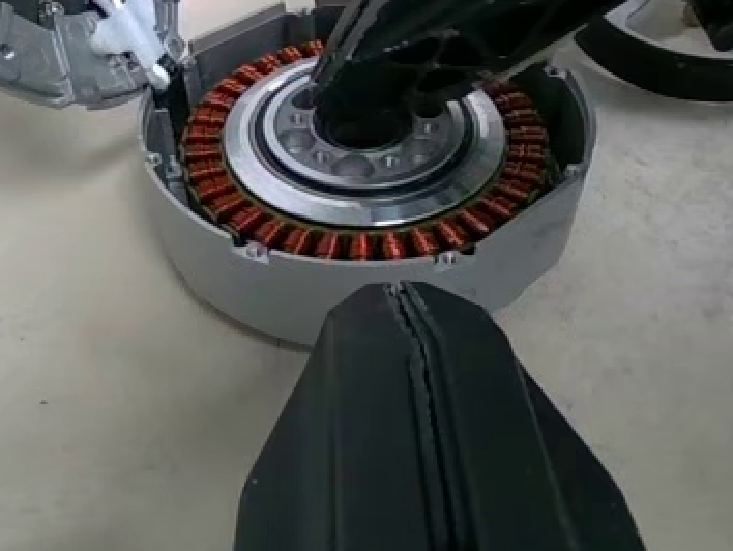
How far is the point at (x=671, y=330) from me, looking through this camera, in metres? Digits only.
0.166
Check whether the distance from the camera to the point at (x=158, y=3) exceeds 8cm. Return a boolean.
True
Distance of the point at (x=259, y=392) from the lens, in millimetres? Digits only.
156
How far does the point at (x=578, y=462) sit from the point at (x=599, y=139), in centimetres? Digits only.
15.2
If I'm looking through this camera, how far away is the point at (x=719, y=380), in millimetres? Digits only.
158
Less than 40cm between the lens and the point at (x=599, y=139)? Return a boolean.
True
